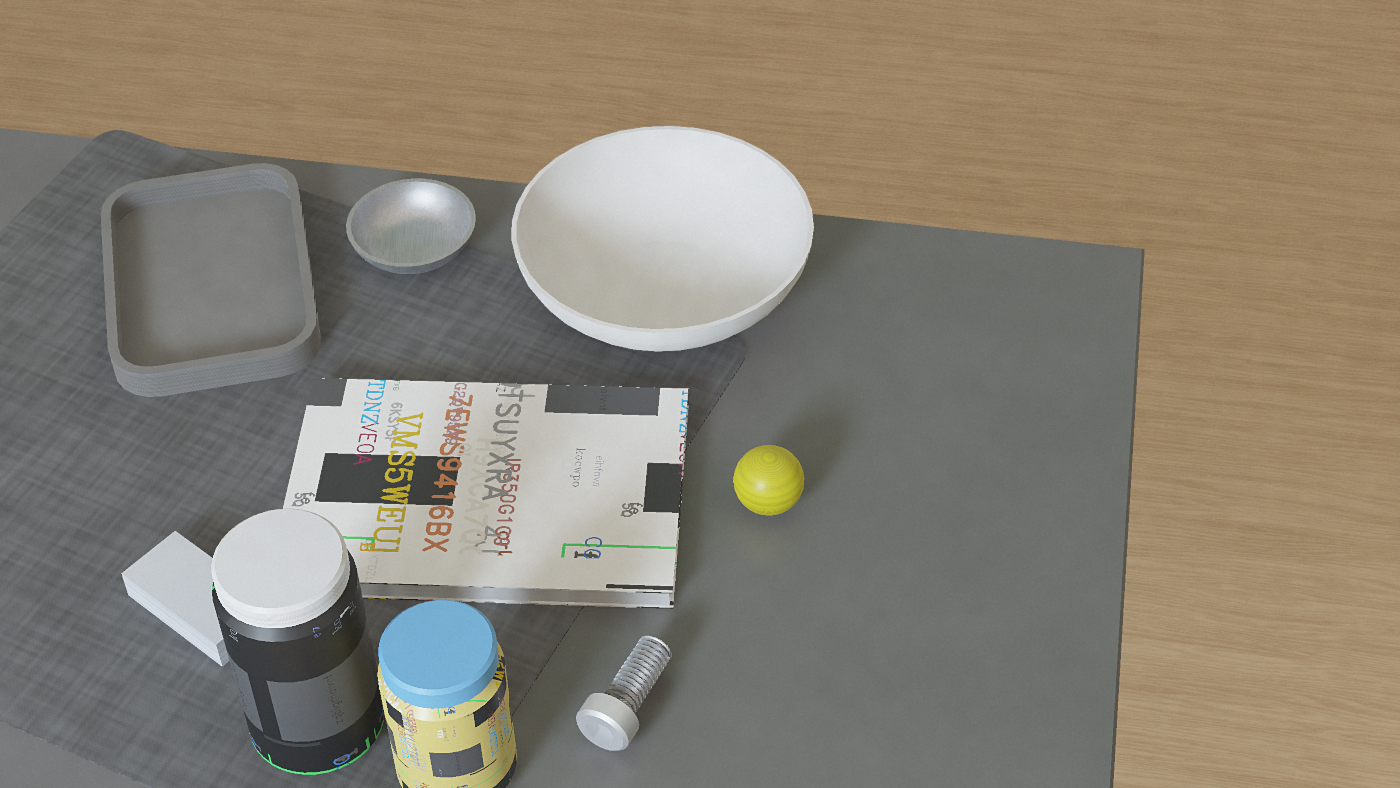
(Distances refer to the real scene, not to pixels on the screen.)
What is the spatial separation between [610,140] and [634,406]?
20.0cm

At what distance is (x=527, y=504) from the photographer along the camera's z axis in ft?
4.205

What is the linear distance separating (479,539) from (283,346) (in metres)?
0.193

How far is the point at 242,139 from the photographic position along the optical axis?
2.500m

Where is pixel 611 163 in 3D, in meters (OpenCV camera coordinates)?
(-0.056, -0.146, 1.447)

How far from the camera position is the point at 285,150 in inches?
97.89

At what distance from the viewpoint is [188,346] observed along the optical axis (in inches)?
54.57

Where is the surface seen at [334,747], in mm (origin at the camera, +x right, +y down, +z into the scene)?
(-186, 180, 1160)

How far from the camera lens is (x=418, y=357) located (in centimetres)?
138.1

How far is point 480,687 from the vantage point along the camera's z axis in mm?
1096

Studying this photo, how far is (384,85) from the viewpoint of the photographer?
2.559m

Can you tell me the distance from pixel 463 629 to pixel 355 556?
169mm

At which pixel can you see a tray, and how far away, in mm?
(208,280), 1425 mm

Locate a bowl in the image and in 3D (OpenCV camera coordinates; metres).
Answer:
(662, 236), at (-0.024, -0.100, 1.444)

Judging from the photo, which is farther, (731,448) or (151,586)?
(731,448)

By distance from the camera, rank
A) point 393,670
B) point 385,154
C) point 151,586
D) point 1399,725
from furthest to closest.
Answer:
point 385,154 → point 1399,725 → point 151,586 → point 393,670

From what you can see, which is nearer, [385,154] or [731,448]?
[731,448]

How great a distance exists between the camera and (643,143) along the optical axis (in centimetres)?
144.7

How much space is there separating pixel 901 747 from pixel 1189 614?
91.6 cm
